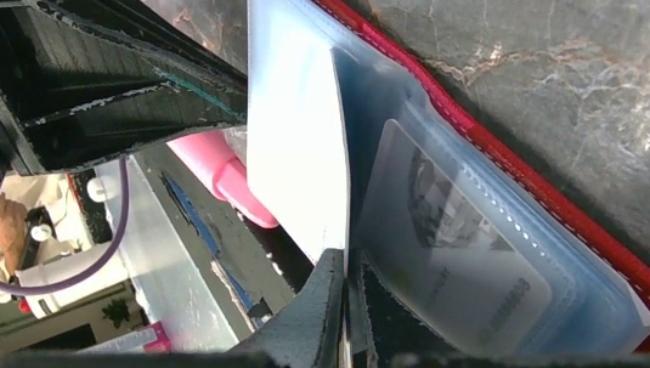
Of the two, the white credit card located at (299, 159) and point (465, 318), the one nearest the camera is point (465, 318).
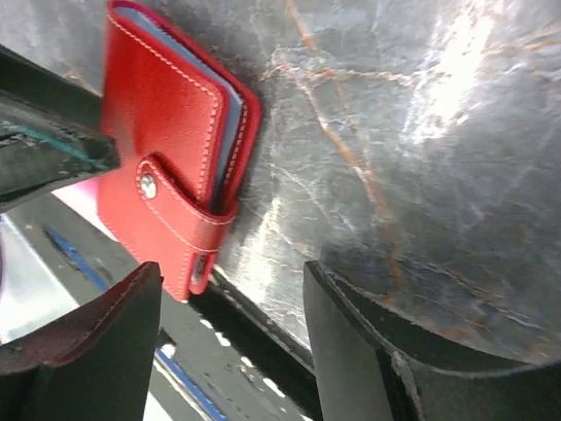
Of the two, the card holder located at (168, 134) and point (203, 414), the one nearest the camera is the card holder located at (168, 134).
